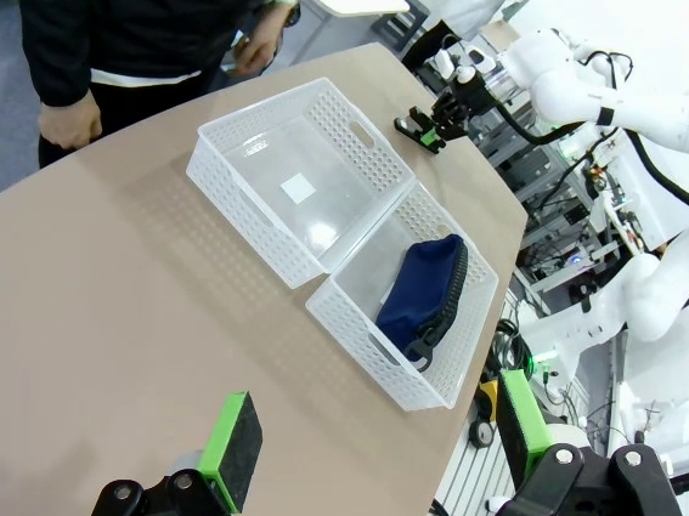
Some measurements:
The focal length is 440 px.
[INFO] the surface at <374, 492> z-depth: 45.4 centimetres
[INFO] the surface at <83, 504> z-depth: 27.7 centimetres
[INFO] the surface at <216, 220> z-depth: 49.8 centimetres
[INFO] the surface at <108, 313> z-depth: 37.0 centimetres
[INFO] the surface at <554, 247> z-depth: 279.4 centimetres
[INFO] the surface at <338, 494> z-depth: 42.7 centimetres
